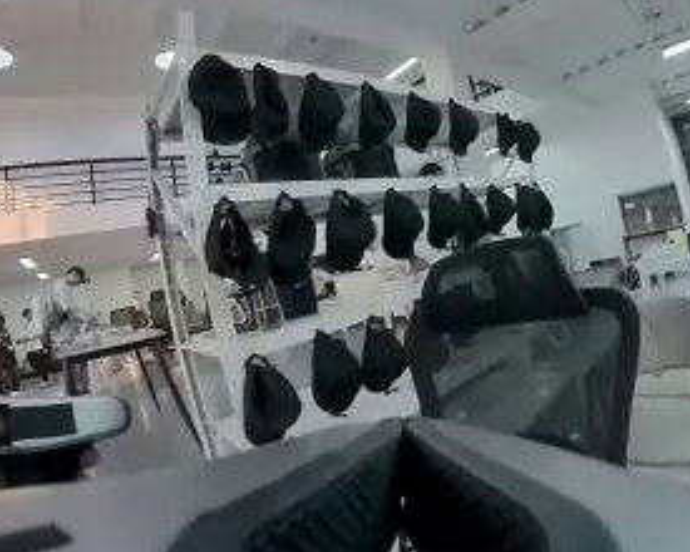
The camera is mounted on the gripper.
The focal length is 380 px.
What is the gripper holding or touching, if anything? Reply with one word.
Nothing
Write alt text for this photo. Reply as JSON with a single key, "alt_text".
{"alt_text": "Tilted view of a bright indoor workspace, with rows of black items hanging from a white metal shelving rack behind a mesh-backed office chair."}
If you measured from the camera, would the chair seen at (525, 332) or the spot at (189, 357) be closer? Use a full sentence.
For the chair seen at (525, 332) versus the spot at (189, 357), closer to the camera is the chair seen at (525, 332).
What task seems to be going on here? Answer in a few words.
Unclear; no manipulation visible
